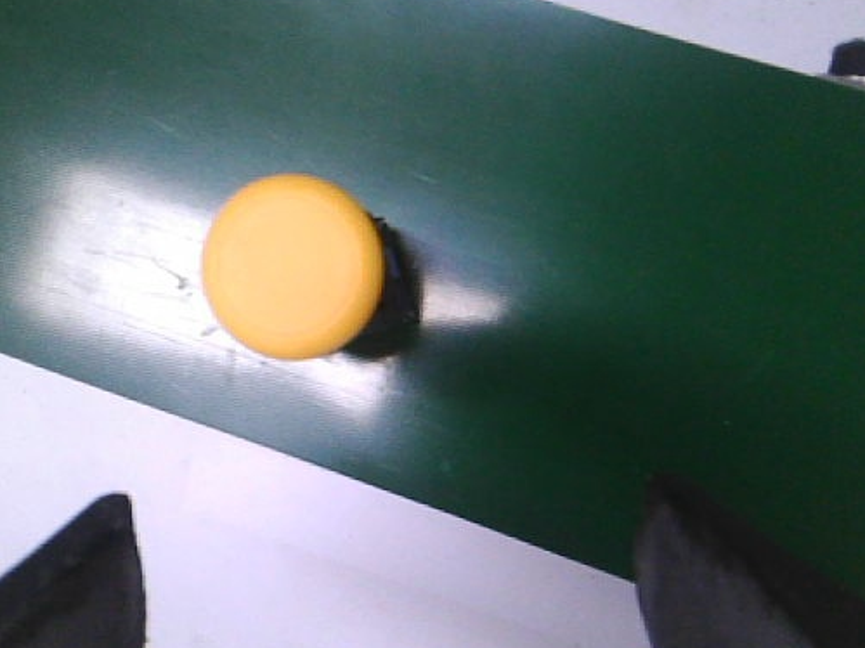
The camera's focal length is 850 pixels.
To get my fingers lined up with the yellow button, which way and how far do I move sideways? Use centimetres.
Left by 1.6 centimeters.
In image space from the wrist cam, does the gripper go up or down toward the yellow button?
Up.
